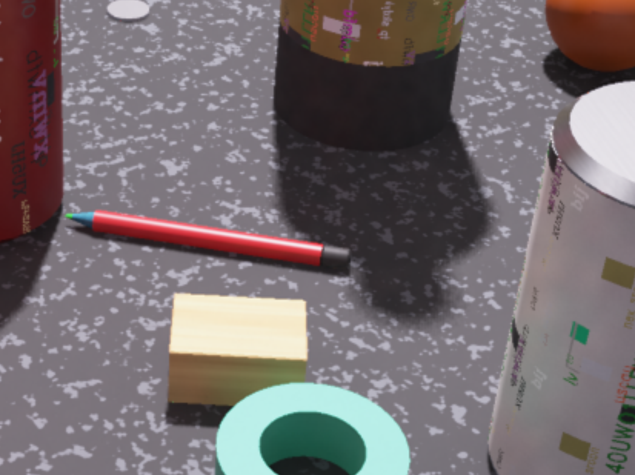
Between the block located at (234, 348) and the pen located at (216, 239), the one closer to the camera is the block.
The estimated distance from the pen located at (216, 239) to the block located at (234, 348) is 81 mm.
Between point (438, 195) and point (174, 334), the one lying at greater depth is point (438, 195).
